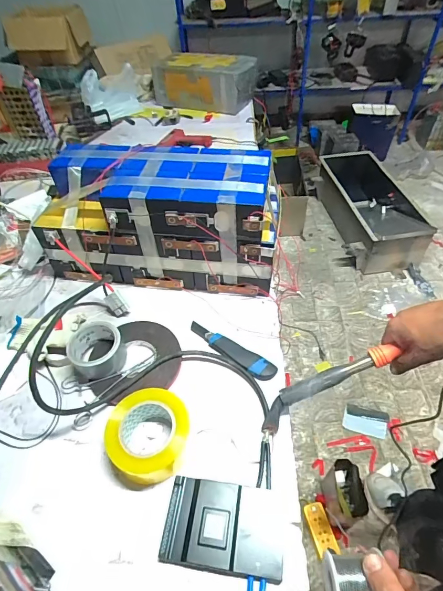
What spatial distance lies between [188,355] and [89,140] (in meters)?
1.10

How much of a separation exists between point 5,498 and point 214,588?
331mm

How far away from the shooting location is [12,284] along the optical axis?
82.2cm

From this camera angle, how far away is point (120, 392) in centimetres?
61.7

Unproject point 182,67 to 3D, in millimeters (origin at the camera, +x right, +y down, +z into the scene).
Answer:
(-159, -926, 1442)

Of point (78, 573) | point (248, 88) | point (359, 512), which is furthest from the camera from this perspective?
point (248, 88)

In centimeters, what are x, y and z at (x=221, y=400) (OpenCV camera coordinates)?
(0.0, 18.3, 61.9)

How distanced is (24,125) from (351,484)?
1652mm

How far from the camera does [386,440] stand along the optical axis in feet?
4.07

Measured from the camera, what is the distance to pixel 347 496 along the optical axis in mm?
1086

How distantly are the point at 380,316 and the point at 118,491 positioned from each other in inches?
54.51

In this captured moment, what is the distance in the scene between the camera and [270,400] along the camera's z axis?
2.158ft

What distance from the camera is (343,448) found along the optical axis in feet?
4.09

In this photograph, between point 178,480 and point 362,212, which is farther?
point 362,212

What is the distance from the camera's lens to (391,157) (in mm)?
2468

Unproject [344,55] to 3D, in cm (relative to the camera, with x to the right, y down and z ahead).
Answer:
(80.4, -156.8, 231.4)

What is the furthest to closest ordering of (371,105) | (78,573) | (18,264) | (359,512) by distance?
(371,105) > (359,512) > (18,264) > (78,573)

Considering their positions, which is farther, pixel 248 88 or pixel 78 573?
pixel 248 88

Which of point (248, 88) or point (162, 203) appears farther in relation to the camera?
point (248, 88)

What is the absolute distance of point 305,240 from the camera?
1.97m

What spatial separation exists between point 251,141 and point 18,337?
99.6 cm

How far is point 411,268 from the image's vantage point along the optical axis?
69.29 inches

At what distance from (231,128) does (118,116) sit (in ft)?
1.60
